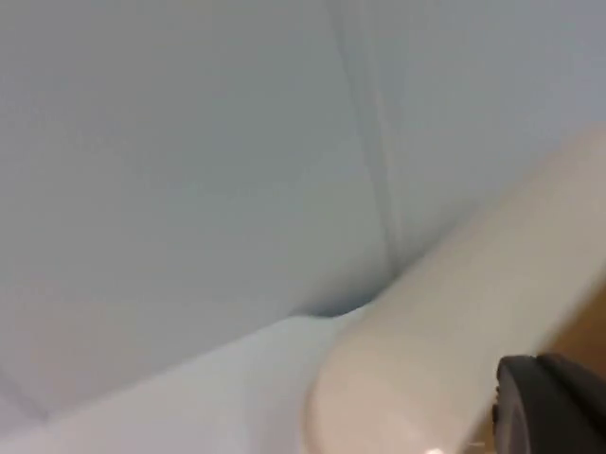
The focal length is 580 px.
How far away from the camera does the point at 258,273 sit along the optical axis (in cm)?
57.9

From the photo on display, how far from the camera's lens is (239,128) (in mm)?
462

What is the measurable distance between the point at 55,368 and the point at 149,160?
233 millimetres

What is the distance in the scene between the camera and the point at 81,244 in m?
0.462

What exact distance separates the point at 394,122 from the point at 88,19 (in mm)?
281

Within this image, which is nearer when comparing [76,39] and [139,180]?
[76,39]

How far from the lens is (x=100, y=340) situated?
543mm

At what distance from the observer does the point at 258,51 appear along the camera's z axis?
0.431 metres

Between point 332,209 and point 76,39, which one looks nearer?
point 76,39

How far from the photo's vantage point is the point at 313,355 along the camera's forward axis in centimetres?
58.8

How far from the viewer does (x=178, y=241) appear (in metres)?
0.507

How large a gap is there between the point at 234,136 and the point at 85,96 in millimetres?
118

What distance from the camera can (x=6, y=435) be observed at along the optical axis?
574 millimetres

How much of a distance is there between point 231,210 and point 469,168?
0.908 feet

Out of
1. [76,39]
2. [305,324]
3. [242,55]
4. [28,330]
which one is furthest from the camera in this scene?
[305,324]

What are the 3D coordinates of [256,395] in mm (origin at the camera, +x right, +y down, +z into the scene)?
(-49, 155, 569)

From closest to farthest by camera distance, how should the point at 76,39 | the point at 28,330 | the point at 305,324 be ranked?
the point at 76,39 < the point at 28,330 < the point at 305,324

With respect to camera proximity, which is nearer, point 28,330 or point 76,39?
point 76,39

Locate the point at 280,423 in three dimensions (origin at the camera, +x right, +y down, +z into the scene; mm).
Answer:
(-24, 174, 544)

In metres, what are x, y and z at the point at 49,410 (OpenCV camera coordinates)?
(-0.253, 0.171, 0.576)

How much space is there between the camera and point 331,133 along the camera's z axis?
20.11 inches

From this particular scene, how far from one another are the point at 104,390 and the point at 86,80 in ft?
1.101

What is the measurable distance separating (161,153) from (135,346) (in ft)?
0.716
